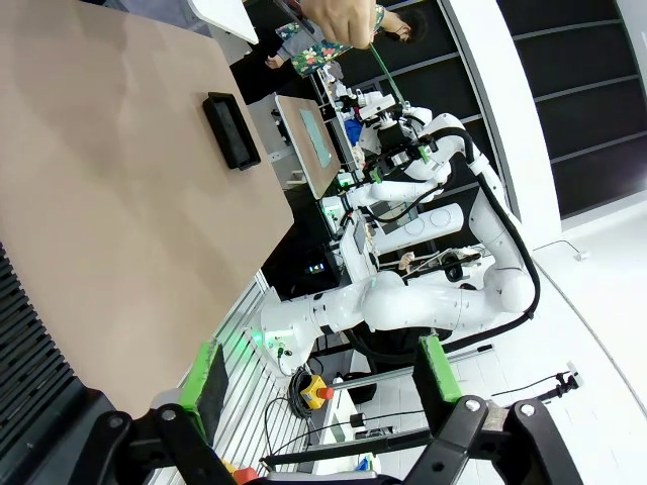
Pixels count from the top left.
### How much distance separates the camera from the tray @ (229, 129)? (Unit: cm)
Around 81.6 centimeters.

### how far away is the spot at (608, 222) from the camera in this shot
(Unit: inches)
Maybe 157.3 inches.

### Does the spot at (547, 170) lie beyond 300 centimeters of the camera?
yes

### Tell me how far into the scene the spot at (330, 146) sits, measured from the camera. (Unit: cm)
It's 274.0 centimeters away.

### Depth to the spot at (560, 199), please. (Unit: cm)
Roughly 439.0 centimeters.

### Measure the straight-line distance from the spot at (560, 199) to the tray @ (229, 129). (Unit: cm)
Around 506.9 centimeters.

